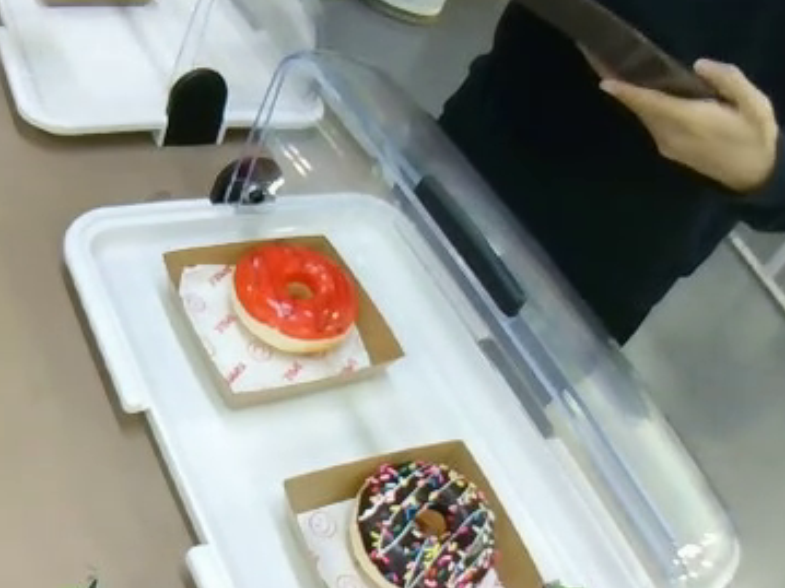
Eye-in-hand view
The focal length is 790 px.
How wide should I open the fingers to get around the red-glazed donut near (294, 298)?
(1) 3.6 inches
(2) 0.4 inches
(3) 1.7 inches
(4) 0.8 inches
(1)
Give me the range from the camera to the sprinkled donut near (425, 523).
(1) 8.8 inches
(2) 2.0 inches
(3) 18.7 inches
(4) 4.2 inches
(3)
